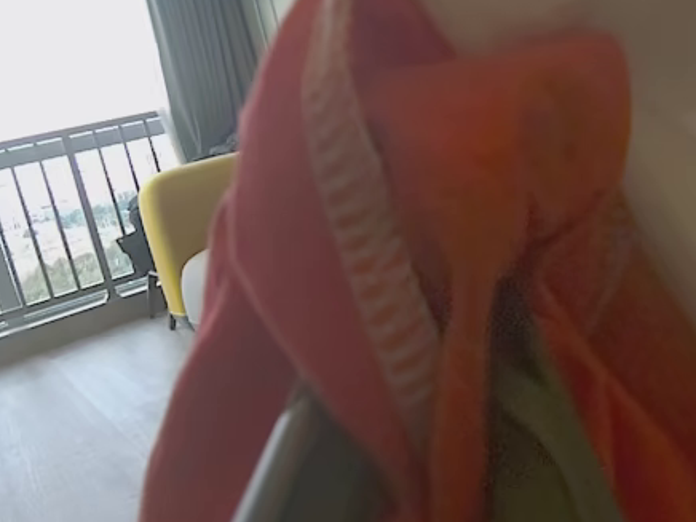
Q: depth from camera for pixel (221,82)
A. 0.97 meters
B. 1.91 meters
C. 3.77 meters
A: C
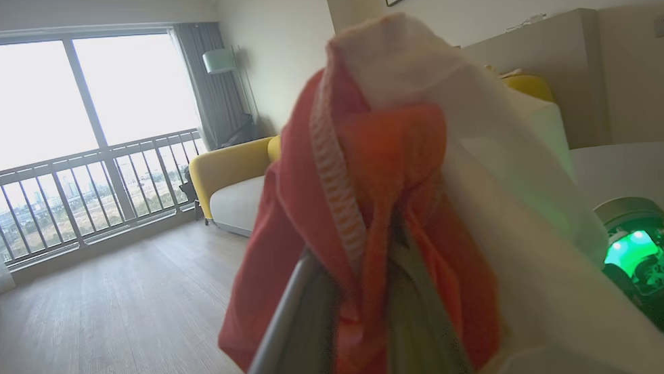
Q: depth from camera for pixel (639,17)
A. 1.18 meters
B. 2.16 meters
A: A
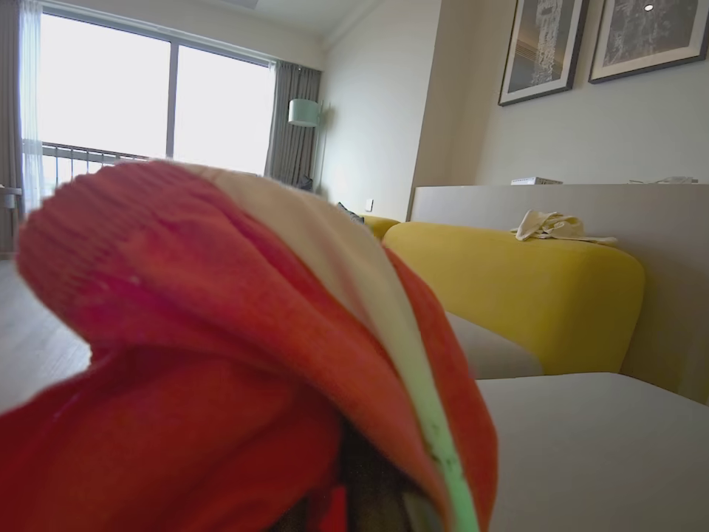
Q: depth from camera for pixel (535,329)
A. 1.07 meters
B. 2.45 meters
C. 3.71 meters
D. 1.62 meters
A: A
